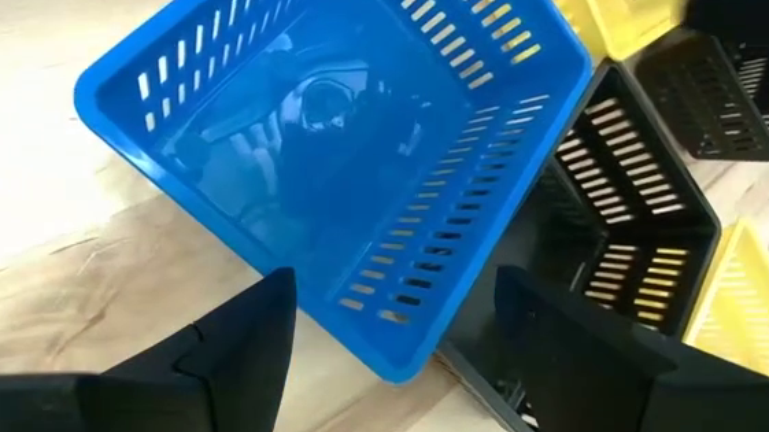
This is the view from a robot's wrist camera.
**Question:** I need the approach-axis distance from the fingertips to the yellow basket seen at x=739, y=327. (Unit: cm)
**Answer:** 13.6 centimeters.

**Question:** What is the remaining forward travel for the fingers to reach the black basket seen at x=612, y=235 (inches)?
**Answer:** 5.4 inches.

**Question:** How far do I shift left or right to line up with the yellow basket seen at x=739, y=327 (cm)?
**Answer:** Right 22.8 centimeters.

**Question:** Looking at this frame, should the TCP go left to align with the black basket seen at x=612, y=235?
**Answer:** No.

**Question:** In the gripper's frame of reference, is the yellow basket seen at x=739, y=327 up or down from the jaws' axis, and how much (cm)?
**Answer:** Down 10.6 centimeters.

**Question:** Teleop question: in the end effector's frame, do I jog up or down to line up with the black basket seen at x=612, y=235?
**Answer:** Down.

